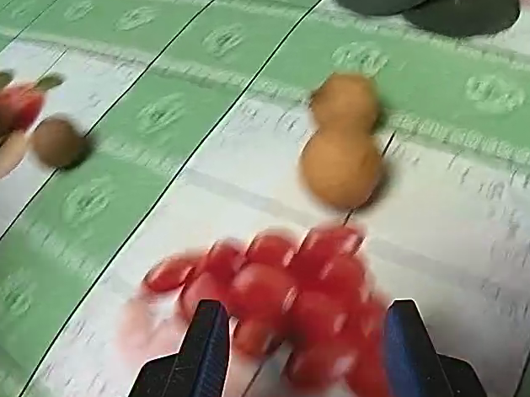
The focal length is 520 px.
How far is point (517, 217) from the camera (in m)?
0.156
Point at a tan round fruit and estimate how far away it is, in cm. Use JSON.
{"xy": [342, 162], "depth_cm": 15.4}
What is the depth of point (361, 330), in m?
0.143
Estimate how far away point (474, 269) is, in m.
0.148
